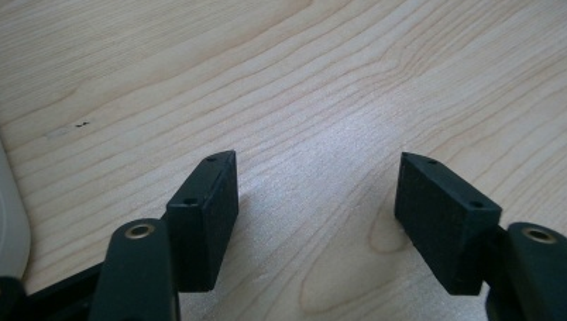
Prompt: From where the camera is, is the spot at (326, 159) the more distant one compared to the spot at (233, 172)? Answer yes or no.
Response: Yes.

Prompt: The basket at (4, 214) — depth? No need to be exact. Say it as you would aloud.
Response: Ten centimetres.

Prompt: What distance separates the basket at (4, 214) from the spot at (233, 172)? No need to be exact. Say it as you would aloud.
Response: Eight centimetres.

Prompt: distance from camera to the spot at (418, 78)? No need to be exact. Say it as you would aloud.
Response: Fourteen centimetres.

